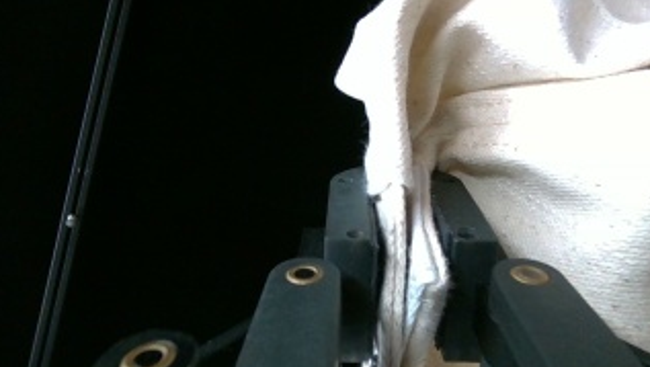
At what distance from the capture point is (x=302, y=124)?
118.4cm

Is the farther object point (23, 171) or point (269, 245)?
point (269, 245)

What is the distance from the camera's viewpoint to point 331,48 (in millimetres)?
1188

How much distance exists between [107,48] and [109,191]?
311 millimetres

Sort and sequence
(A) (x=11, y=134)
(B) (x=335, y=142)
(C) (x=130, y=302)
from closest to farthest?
(A) (x=11, y=134) < (C) (x=130, y=302) < (B) (x=335, y=142)

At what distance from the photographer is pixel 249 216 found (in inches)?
45.84

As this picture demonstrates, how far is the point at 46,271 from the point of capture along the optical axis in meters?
1.001

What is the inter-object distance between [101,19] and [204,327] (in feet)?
2.505

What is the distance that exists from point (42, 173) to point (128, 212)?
0.185m

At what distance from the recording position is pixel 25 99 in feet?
3.065

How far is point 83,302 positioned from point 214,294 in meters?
0.290

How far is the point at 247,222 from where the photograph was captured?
1.165 metres

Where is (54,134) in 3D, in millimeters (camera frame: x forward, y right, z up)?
(962, -562, 103)

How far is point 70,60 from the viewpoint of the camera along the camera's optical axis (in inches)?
37.54

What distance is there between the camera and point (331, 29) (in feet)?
3.873

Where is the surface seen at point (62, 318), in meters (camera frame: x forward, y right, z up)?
(1.032, -0.582, -0.301)

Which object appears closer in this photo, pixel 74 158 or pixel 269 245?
pixel 74 158

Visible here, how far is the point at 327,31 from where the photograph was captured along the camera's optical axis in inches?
46.27

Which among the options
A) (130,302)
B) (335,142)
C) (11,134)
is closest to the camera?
(11,134)

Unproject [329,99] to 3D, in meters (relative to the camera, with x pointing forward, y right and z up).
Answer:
(1.204, 0.013, 0.228)

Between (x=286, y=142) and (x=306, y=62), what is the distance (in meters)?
0.215

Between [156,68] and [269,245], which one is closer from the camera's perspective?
[156,68]

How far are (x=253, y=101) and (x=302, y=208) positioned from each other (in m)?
0.310
